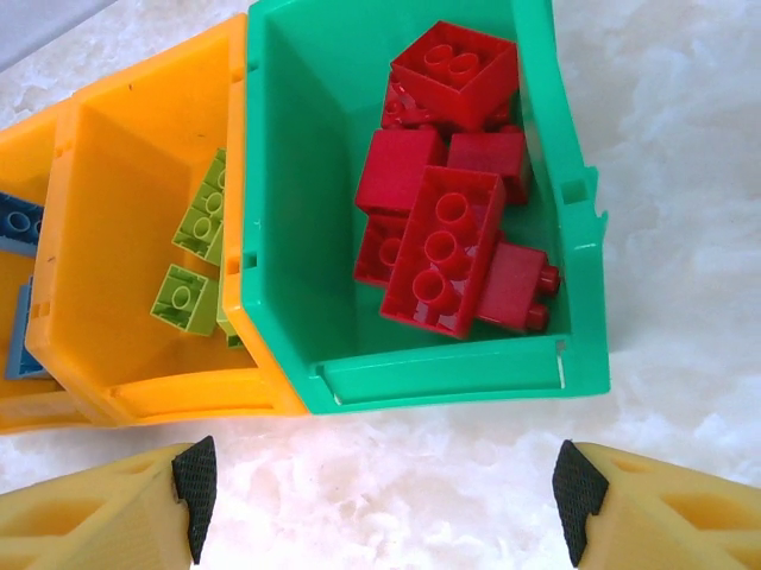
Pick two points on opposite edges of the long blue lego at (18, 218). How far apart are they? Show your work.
True size ≈ 3.6 cm
Edge pixels: (13, 252), (22, 199)
Size in pixels = √((22 − 13)² + (252 − 199)²) = 54 px
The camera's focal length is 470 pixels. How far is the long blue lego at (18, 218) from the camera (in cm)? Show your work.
Depth = focal length × true size / size in pixels = 470 × 3.6 / 54 = 31.3 cm
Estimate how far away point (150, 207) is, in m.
0.279
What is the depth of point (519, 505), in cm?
19.2
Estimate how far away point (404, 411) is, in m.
0.221
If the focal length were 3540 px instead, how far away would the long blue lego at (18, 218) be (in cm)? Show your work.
Depth = focal length × true size / size in pixels = 3540 × 3.6 / 54 = 236.0 cm
